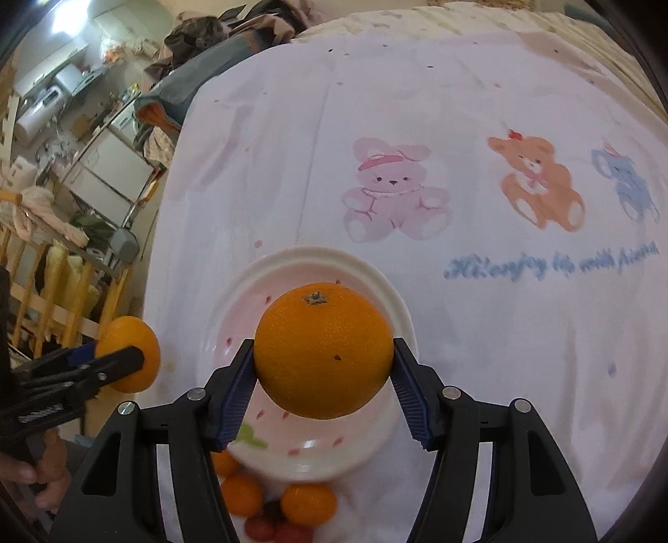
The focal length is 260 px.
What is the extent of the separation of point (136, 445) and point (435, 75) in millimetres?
516

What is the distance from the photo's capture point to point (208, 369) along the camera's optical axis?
218 mm

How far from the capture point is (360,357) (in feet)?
0.304

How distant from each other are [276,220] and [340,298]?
0.203 meters

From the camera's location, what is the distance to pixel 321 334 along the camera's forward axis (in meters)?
0.094

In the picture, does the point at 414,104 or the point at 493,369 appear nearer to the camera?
the point at 493,369

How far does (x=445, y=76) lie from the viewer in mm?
290

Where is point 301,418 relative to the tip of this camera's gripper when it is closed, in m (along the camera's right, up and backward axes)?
(-0.020, -0.082, -0.064)

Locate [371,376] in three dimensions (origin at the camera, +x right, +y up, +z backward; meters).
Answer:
(0.019, -0.039, -0.094)

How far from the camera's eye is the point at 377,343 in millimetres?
97

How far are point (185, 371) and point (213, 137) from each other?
355mm

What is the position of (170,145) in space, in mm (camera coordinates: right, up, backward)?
(-459, 396, -596)

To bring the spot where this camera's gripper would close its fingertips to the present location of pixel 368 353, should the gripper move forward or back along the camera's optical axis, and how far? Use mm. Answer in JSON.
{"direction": "back", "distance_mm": 35}

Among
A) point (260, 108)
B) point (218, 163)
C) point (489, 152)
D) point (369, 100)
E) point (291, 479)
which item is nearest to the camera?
point (291, 479)

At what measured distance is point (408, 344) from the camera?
0.171m

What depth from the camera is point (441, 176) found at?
0.756 feet

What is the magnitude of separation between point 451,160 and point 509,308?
0.167 m

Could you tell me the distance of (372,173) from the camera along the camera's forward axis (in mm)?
266

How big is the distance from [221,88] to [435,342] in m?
0.541

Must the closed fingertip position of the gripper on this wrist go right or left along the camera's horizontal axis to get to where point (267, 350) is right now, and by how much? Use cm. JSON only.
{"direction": "left", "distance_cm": 2.4}

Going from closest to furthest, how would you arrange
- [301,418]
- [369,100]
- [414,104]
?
[301,418] < [414,104] < [369,100]

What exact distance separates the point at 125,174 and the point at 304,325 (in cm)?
266.9

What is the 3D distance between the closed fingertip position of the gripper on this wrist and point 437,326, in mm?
98

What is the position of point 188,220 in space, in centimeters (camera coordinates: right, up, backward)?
(-18.2, 7.7, -30.7)

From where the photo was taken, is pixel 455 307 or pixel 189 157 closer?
pixel 455 307

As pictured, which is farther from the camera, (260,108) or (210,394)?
(260,108)

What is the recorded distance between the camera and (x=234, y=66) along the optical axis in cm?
41.8
